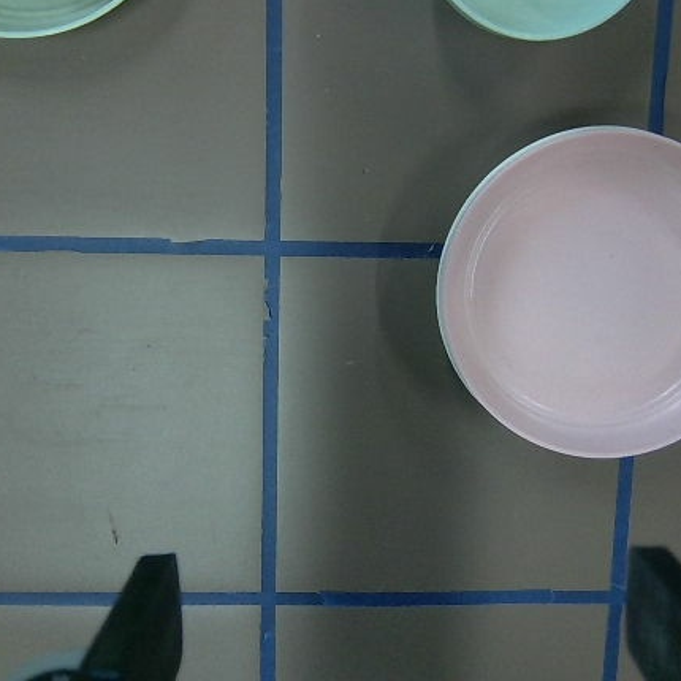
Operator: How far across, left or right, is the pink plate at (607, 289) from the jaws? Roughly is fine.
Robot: 6 inches to the right
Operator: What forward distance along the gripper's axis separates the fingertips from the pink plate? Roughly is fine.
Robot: about 13 inches
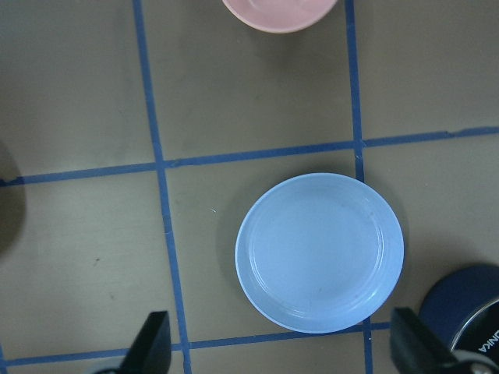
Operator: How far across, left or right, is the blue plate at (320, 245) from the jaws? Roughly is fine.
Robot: 3 inches to the right
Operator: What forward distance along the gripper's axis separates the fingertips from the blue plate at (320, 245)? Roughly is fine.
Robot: about 11 inches
